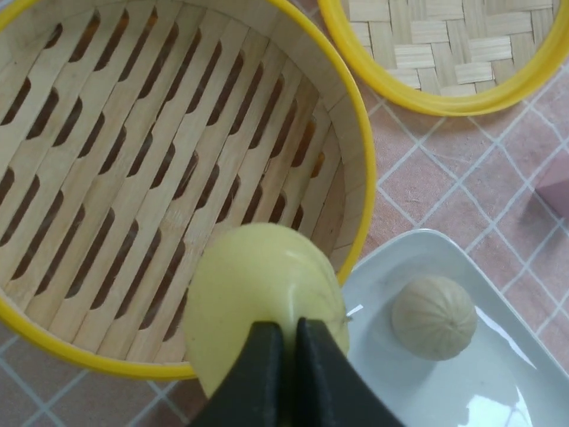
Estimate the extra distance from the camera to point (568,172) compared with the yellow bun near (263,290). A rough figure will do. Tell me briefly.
The gap is 11 inches.
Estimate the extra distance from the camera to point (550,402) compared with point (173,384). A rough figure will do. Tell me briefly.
The gap is 3 inches.
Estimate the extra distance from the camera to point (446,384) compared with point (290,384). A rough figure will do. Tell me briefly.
The gap is 10 inches.
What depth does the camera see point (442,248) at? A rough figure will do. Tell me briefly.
It's 14 inches away.
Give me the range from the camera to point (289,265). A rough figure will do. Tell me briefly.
I'd estimate 5 inches.
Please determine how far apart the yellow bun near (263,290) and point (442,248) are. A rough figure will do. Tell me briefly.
Best guess: 10 inches.
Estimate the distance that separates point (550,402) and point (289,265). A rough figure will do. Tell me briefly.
About 13 inches.
